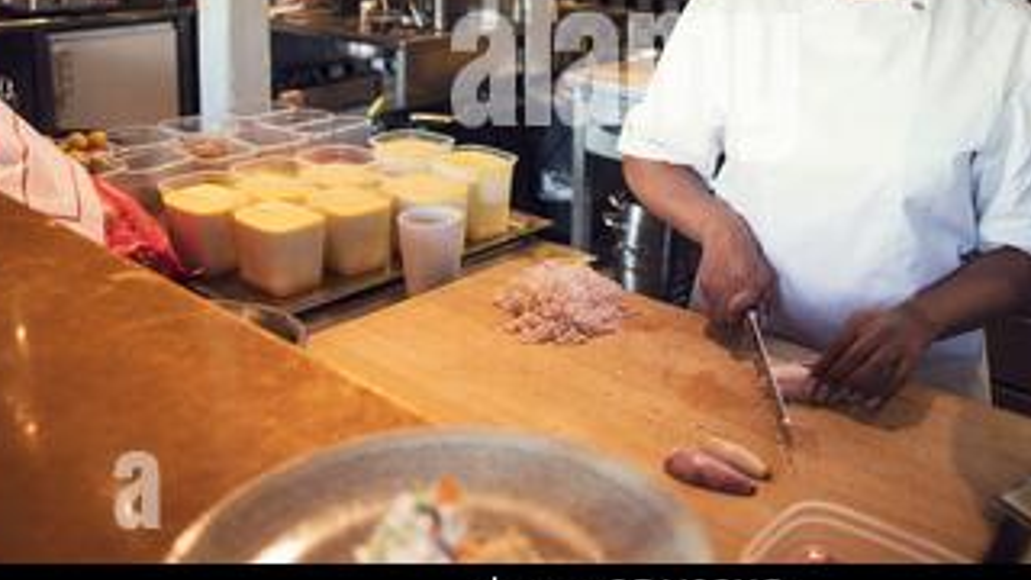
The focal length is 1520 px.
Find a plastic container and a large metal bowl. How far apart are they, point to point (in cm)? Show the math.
Plastic container: at (839, 539), depth ≈ 127.8 cm
Large metal bowl: at (491, 488), depth ≈ 112.6 cm
Gap in the image plane ≈ 29.1 cm
Depth gap = 127.8 - 112.6 = 15.2 cm
Total distance = sqrt(gap in the image plane^2 + depth gap^2) = sqrt(29.1^2 + 15.2^2) = 32.8 cm
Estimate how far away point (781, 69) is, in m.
2.00
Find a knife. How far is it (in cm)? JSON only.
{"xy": [768, 378], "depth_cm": 160.6}
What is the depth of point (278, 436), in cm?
124.2
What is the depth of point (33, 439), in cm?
123.1
